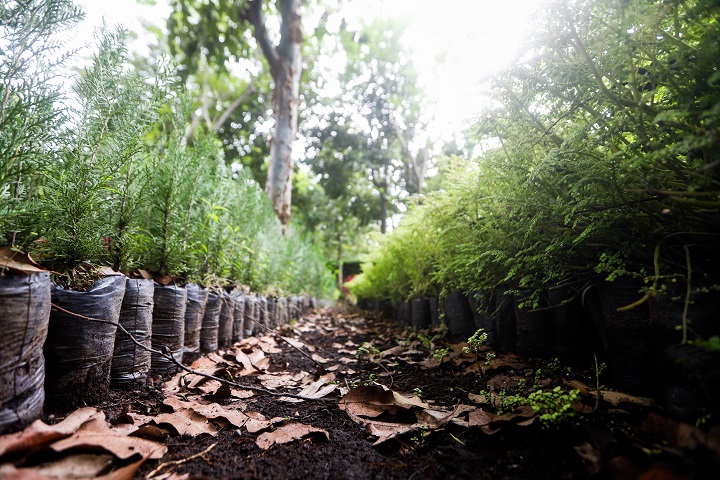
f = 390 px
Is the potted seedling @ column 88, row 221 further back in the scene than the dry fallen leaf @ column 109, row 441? Yes.
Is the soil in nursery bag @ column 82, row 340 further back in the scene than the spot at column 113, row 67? No.
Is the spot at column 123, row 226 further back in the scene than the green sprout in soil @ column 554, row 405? Yes.
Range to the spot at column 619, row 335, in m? About 0.533 metres.
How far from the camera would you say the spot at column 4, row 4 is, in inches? About 19.5 inches.
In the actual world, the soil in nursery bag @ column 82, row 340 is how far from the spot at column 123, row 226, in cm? About 21.6 centimetres.
